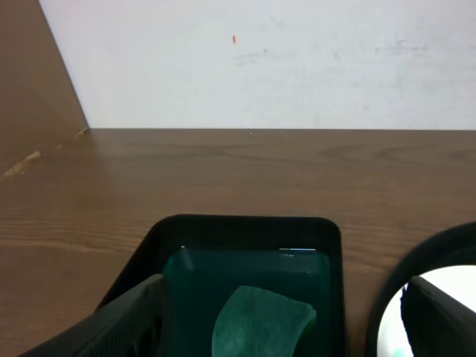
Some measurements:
Query: How far forward of the tool tip is the green sponge at <266, 320>, along the tool axis?
Result: Approx. 95mm
Query: how far left right up down to get on the green sponge at <266, 320>
Result: 15mm to the left / 125mm down
